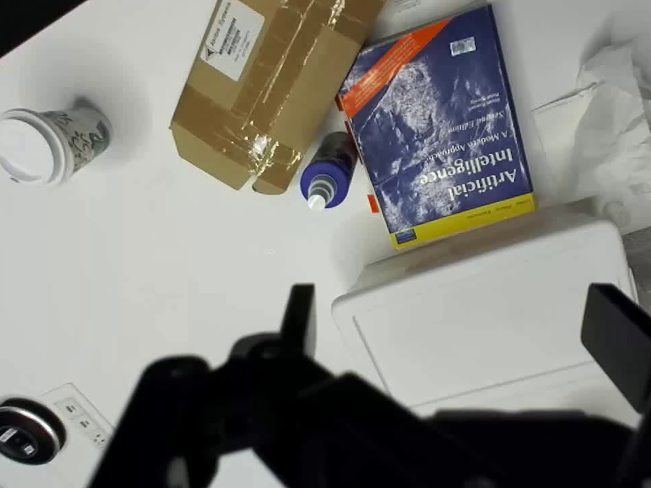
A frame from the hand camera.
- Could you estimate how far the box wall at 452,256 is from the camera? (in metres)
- Depth: 0.568 metres.
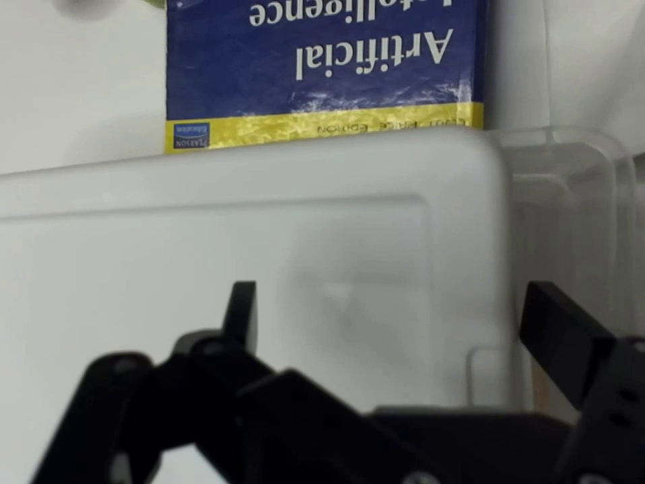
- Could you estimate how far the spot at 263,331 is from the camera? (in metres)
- Depth: 0.188 metres.
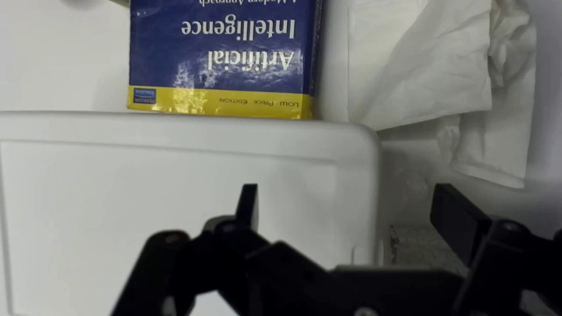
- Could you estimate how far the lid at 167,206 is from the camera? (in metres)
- Depth: 0.220 metres.
